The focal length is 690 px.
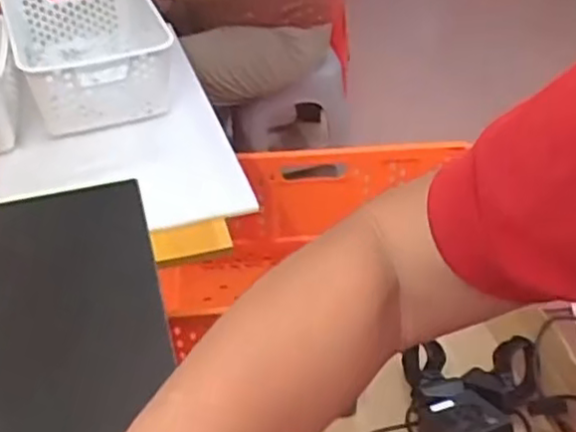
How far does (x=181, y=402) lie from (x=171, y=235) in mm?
582

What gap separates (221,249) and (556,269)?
58.6 centimetres

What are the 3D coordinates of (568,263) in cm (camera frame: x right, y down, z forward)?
(10.2, 1.7, 25.0)

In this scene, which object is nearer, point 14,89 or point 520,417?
point 520,417

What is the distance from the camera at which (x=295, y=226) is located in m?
1.443

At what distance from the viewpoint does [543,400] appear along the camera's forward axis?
769 millimetres

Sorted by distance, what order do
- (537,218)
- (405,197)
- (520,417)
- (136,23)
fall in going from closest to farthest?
(537,218)
(405,197)
(520,417)
(136,23)

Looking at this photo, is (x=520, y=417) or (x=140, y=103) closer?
(x=520, y=417)

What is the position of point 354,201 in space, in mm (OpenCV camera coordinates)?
(133, -27, 1373)

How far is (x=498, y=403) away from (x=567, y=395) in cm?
7.5

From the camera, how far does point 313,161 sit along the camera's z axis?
4.355ft

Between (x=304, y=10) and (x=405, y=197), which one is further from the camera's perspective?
(x=304, y=10)

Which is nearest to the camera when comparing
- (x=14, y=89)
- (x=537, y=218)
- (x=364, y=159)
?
(x=537, y=218)

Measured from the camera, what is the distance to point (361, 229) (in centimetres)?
32.0

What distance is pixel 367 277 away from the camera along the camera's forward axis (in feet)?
1.005

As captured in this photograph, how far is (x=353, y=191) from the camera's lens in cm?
136.5

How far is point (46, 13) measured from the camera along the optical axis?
1.112m

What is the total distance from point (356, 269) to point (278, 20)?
3.919 feet

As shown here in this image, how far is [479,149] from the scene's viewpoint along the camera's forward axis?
27.8cm

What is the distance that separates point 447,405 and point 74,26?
833mm

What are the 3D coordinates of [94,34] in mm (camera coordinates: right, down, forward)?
(-323, -301, 1154)

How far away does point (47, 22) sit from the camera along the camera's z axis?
1113 mm

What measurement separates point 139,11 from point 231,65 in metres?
0.275
